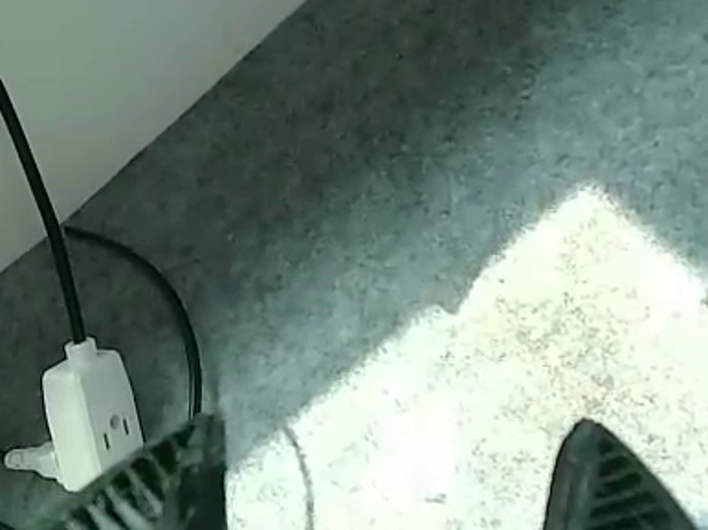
**Distance to point (408, 81) exceeds distance to point (193, 439) by how much, in mm? Answer in a sentence.**
The gap is 208 millimeters.

**In this picture, how far from the camera is point (145, 121), in mm? Answer in a sentence.**
The depth is 355 millimeters.

**From where this photo was taken, how far away is point (140, 252), in mm? Answer in a sentence.**
I'd estimate 351 millimeters.

